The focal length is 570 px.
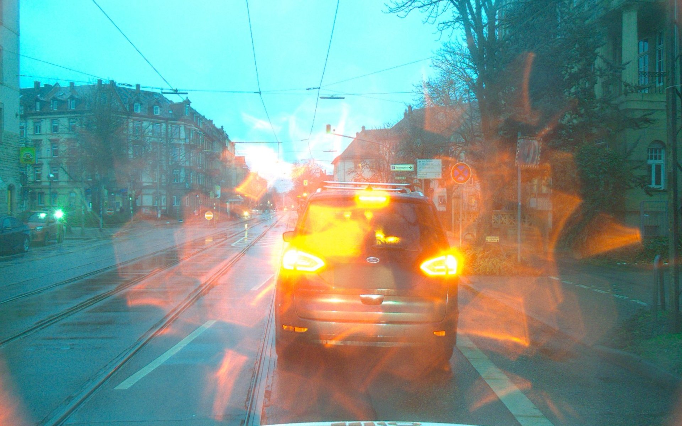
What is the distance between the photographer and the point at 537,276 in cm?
1345

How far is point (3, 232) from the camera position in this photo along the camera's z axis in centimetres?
2049

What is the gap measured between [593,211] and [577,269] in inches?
110

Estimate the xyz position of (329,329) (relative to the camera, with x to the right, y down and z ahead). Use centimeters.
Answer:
(-15, 104, 520)

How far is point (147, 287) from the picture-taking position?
11295 millimetres

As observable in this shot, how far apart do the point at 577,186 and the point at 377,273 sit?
1299 centimetres

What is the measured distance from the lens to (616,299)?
33.1 feet

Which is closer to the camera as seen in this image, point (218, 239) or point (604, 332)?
point (604, 332)

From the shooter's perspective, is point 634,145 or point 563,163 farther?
point 634,145

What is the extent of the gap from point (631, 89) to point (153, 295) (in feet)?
63.4

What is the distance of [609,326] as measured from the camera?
310 inches

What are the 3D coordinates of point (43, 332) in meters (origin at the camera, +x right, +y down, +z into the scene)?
(-3.88, 1.51, 7.34)

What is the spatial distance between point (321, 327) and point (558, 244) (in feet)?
54.3

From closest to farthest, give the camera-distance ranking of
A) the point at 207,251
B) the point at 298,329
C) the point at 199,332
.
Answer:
the point at 298,329 → the point at 199,332 → the point at 207,251

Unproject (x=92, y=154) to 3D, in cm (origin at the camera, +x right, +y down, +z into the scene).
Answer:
(-2370, -492, 5345)

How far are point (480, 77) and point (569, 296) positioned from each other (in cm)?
618

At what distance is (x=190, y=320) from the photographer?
26.6 feet

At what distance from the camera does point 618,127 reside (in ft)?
73.2

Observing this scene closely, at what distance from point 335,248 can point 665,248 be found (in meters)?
14.0

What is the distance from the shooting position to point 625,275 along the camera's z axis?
42.1 ft

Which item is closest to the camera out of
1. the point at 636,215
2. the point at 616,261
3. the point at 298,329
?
the point at 298,329

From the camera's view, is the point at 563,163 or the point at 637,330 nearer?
the point at 637,330

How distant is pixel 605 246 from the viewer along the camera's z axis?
54.6ft
